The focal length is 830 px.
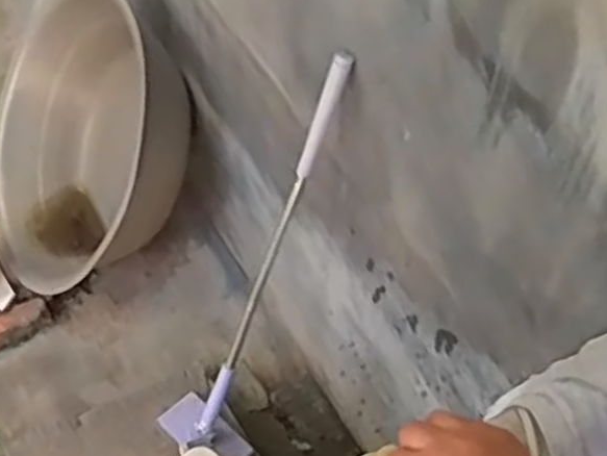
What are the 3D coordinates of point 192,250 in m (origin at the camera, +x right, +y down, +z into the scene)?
(-0.267, 0.055, 1.968)

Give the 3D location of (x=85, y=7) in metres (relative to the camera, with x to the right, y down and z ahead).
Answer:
(-0.487, -0.488, 1.864)

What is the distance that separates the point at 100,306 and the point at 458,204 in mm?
1122

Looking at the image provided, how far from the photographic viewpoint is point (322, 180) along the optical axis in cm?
128.8

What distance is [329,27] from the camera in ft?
3.67

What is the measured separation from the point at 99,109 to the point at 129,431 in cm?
83.4

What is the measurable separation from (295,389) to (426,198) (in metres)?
0.78

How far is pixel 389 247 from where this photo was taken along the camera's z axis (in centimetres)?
118.2

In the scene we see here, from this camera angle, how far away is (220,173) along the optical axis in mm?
1778

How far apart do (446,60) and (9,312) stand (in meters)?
1.28

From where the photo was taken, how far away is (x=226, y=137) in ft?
5.50

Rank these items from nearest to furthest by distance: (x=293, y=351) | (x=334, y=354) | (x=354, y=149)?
(x=354, y=149) → (x=334, y=354) → (x=293, y=351)

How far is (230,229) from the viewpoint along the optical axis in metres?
1.88

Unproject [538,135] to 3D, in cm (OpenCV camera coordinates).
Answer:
(22.5, -8.7, 82.0)

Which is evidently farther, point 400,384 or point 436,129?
point 400,384

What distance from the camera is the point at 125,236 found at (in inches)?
75.81

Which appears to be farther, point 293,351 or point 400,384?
point 293,351

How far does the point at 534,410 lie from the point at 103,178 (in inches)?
61.01

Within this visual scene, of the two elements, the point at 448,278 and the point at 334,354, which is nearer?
the point at 448,278

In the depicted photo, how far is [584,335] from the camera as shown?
0.86m

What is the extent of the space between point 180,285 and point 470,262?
3.424 feet

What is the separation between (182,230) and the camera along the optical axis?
1981mm

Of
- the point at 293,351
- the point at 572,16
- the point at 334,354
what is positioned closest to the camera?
the point at 572,16
